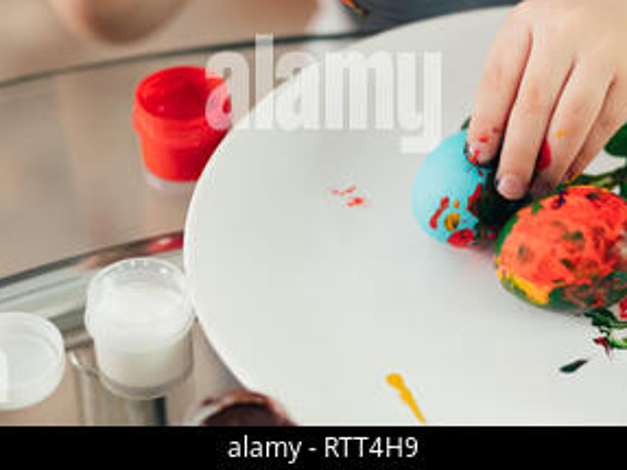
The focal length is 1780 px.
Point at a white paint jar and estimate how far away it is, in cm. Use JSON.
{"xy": [140, 326], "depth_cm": 59.8}
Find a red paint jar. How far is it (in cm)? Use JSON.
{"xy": [180, 121], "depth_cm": 66.3}
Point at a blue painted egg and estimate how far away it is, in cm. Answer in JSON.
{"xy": [448, 193], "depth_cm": 61.0}
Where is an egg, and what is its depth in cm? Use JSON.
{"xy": [575, 250], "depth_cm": 58.6}
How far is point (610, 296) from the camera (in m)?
0.587
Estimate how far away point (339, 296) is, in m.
0.596
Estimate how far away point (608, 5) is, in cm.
62.7
